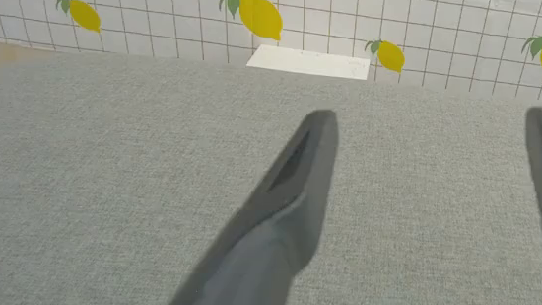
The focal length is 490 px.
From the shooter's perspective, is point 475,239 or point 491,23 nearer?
point 475,239

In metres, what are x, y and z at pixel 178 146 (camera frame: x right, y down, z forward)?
(-0.059, -0.006, 0.348)

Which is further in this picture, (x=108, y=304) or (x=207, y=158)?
(x=207, y=158)

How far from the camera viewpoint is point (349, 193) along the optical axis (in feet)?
0.978

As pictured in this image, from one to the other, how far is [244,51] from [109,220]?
73.7cm

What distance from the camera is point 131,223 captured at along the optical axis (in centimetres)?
29.4

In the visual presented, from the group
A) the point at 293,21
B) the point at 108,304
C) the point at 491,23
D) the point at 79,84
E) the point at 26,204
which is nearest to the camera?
the point at 108,304

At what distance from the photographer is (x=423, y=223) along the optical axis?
27.5 centimetres

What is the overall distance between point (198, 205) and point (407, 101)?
0.199 meters

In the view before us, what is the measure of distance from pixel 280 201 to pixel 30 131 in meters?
0.334

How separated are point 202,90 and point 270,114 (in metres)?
0.068

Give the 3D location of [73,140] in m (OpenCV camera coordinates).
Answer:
(-0.127, -0.010, 0.364)

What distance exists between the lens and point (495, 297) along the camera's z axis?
0.232 m

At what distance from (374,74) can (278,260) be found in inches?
35.03

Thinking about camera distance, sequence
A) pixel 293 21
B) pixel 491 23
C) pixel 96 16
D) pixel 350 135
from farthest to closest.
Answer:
1. pixel 96 16
2. pixel 293 21
3. pixel 491 23
4. pixel 350 135

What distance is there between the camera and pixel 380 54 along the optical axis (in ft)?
3.013

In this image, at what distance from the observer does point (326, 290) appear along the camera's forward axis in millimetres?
246

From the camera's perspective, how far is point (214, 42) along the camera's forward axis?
100.0 cm

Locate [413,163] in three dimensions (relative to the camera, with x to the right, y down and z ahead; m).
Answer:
(0.095, 0.008, 0.319)

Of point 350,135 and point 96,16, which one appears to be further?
point 96,16

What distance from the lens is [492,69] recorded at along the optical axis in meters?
0.871

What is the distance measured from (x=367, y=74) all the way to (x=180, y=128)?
1.925 feet

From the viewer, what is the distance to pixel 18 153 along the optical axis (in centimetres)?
35.6
